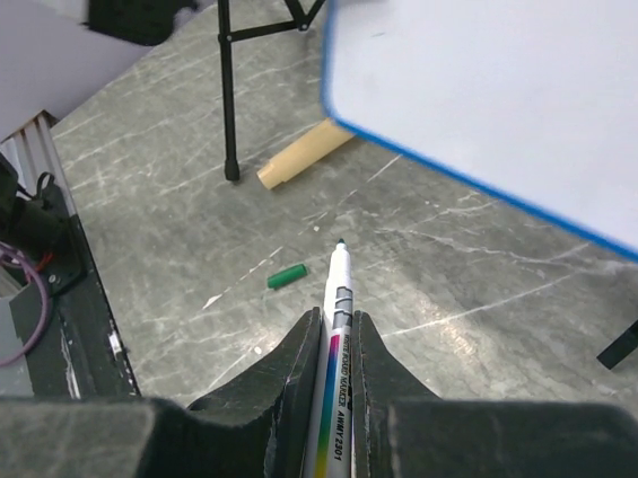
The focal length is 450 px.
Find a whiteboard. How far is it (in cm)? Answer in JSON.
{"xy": [564, 107], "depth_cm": 20.0}
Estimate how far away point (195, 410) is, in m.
0.071
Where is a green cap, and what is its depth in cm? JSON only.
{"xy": [278, 281], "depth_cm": 46.1}
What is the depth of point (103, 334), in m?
0.515
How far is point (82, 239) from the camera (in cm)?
59.6
